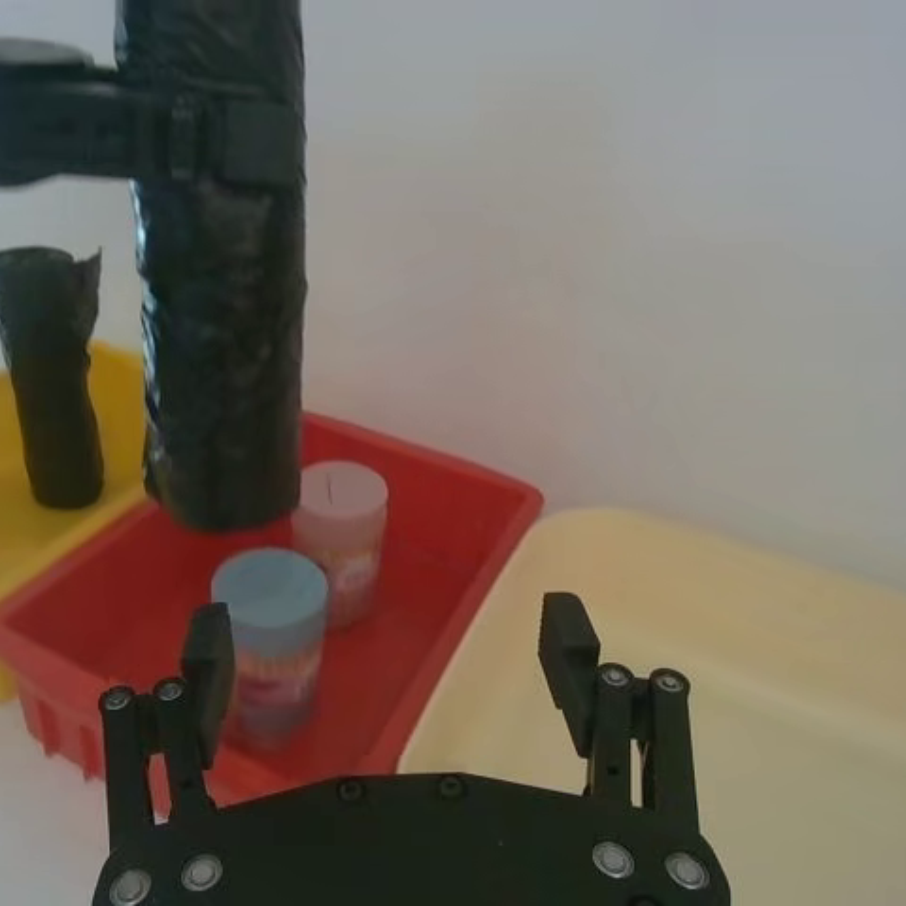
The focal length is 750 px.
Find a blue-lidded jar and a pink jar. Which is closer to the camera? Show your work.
Blue-lidded jar: pixel (272, 589), depth ~ 30.1 cm
Pink jar: pixel (340, 518), depth ~ 36.0 cm
Depths: 30.1 < 36.0
Closer: blue-lidded jar
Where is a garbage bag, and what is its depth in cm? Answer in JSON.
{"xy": [219, 244], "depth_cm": 18.9}
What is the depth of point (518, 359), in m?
0.473
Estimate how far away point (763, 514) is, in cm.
42.9
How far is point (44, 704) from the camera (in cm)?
30.2
